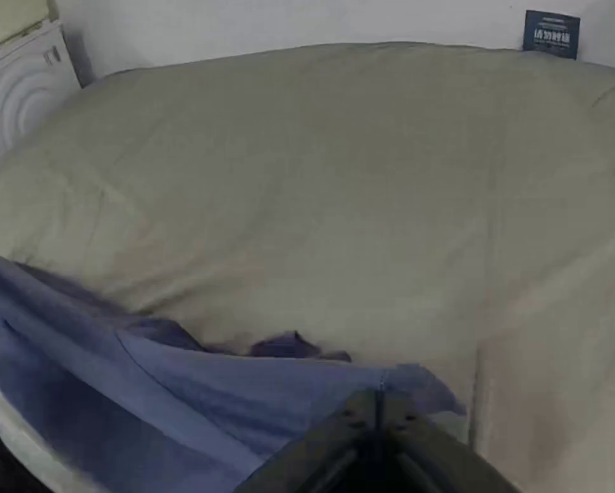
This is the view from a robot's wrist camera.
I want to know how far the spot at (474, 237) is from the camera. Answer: 0.335 m
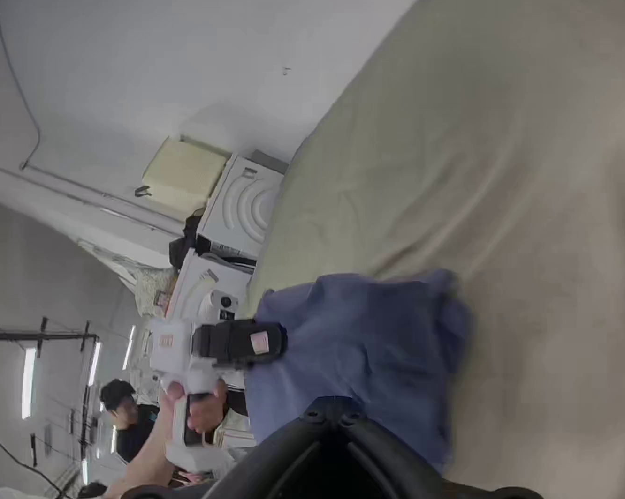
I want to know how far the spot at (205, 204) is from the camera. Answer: 1.560 m
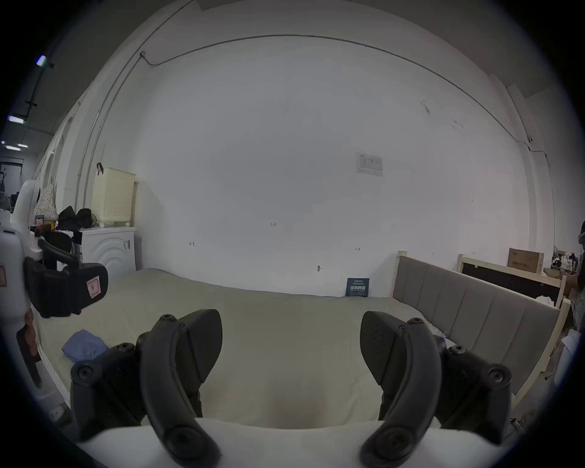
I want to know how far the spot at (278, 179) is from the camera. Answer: 1.170 m
